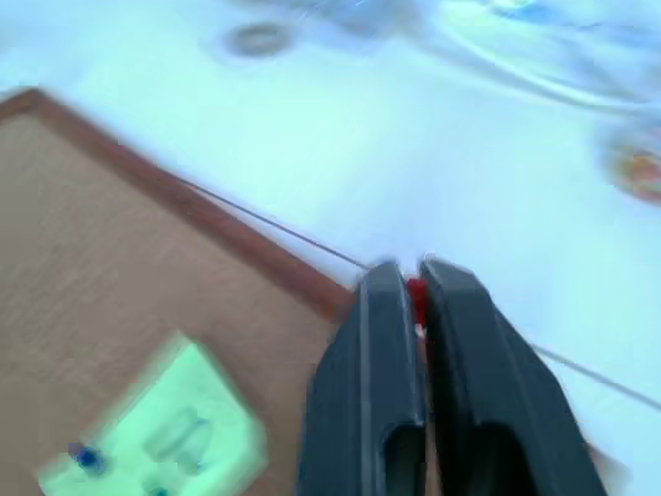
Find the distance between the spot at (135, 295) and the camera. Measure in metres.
0.229 m
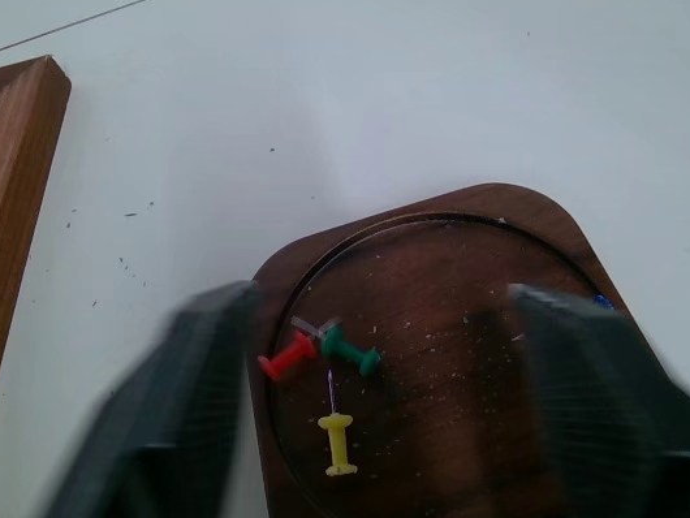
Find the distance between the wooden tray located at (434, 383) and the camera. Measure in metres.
0.117 m
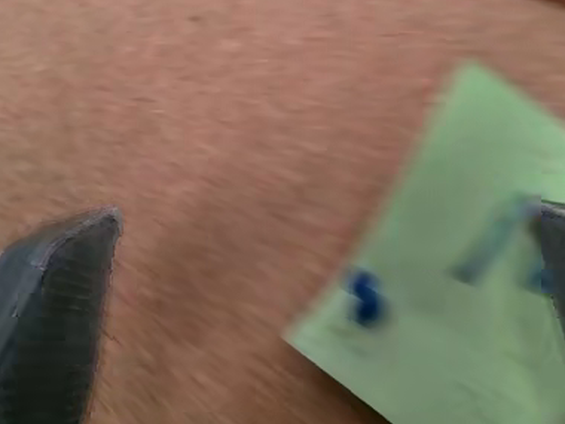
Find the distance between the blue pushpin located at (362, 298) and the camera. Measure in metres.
0.122 m
